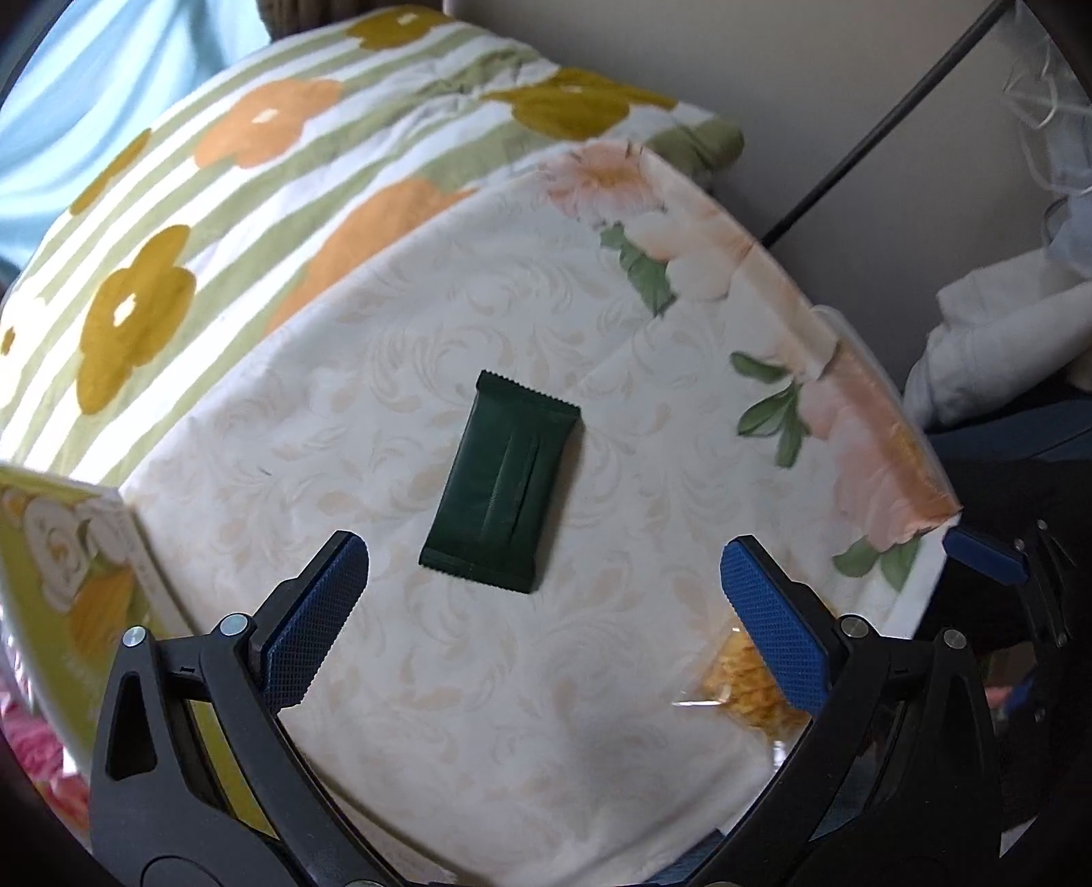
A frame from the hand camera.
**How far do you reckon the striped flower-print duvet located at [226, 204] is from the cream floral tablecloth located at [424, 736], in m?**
approx. 0.688 m

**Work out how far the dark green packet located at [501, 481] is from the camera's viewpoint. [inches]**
approx. 7.6 in

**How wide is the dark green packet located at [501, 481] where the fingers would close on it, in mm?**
approx. 49 mm

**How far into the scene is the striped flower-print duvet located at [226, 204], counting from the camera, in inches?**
approx. 16.4 in

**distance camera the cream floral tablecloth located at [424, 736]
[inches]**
approx. 5.9 in

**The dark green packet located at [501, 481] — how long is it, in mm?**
approx. 96 mm

